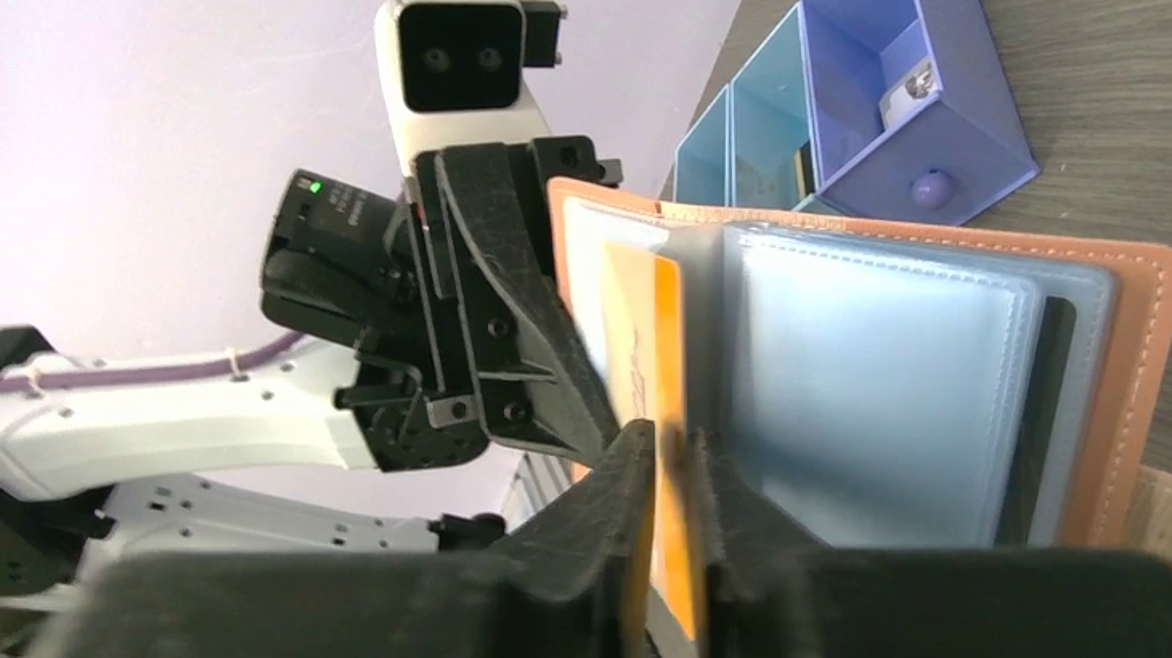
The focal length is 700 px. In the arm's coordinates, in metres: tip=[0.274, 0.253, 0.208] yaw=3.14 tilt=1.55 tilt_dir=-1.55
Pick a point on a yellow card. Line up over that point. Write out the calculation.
Yellow card: at (639, 283)
Spot straight below the gripper: (1153, 597)
Error right in the picture: about 0.013 m, after correcting for the viewing angle (in raw pixels, the point is left of the landing spot)
Error up in the picture: about 0.026 m
Picture right, in the arm's axes = (cos(yaw), sin(yaw)) = (cos(3.14), sin(3.14)) = (-1.000, 0.002)
Picture up, in the arm's axes = (-sin(yaw), cos(yaw)) = (-0.002, -1.000)
Move = error right * picture right + error up * picture up = 0.013 * (-1.000, 0.002) + 0.026 * (-0.002, -1.000) = (-0.013, -0.026) m
Goal = tip + move = (0.274, 0.253) + (-0.013, -0.026) = (0.261, 0.227) m
Distance to move = sqrt((-0.013)^2 + (-0.026)^2) = 0.029 m
Lined up to begin with (within 0.02 m)? 0.029 >= 0.02, so no
